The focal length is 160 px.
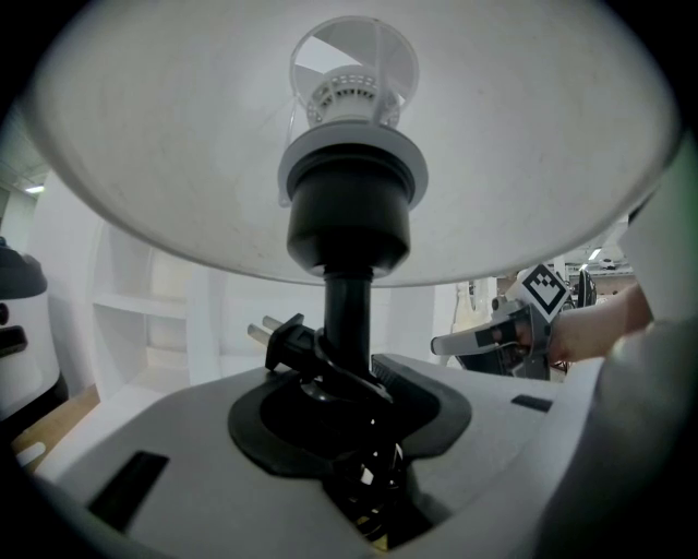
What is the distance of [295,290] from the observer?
57.1cm

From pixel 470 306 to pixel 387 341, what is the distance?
881mm

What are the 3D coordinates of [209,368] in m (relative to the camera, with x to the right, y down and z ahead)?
(-0.348, 0.224, 0.306)

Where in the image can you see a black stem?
(350, 306)

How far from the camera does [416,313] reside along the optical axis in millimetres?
635

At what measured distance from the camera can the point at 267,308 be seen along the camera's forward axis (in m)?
0.524

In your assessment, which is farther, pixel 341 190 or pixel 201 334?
pixel 201 334

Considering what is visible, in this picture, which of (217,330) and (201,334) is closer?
(201,334)

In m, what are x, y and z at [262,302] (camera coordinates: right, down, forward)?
(-0.297, 0.082, 0.517)

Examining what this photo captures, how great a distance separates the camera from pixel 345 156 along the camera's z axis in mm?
73

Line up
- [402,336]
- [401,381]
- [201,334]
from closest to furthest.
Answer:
1. [401,381]
2. [201,334]
3. [402,336]

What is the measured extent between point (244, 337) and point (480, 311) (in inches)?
70.27

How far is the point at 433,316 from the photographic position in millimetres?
569

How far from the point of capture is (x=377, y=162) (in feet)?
0.246

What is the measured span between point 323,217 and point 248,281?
1.764 ft

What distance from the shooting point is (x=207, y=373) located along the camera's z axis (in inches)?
11.25

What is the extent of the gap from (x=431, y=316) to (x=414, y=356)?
0.182 m

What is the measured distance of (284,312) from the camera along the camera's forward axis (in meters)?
0.549

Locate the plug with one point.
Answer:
[287, 341]
